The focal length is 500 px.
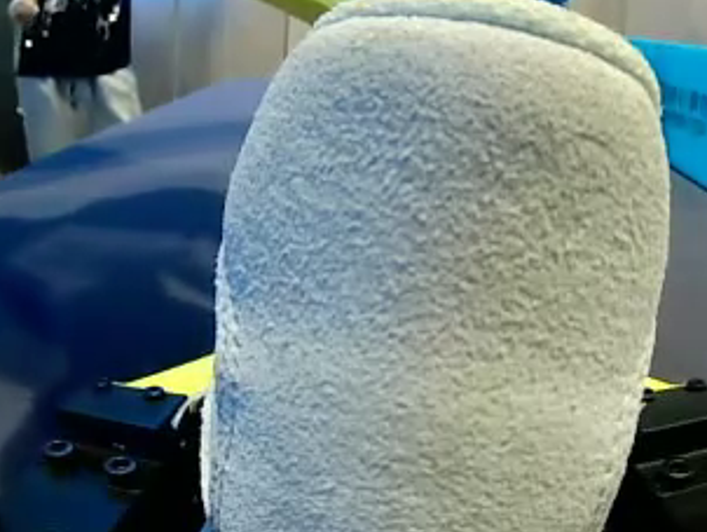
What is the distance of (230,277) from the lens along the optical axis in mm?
67

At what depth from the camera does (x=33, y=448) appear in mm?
129

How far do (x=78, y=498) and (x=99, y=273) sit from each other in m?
0.197

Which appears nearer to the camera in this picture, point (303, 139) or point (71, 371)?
point (303, 139)

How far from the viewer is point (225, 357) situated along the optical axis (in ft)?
0.216

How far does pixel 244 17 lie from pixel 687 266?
1.956 meters

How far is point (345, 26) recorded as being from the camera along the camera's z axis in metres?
0.059

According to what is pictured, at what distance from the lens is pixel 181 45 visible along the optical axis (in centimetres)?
181.2

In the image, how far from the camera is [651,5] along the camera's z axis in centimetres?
141.3

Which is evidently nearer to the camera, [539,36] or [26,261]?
[539,36]

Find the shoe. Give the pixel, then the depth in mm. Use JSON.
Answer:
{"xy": [429, 280], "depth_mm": 55}

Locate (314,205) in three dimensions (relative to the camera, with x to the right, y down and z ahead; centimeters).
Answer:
(-0.5, -0.7, 5.9)

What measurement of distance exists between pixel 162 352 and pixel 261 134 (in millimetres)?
143

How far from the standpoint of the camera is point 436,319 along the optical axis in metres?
0.055

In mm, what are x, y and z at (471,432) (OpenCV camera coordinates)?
(13, 20, 54)

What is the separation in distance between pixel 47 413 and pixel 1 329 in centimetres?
6.3

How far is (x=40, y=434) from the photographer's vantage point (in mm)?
135

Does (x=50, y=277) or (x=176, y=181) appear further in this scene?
(x=176, y=181)
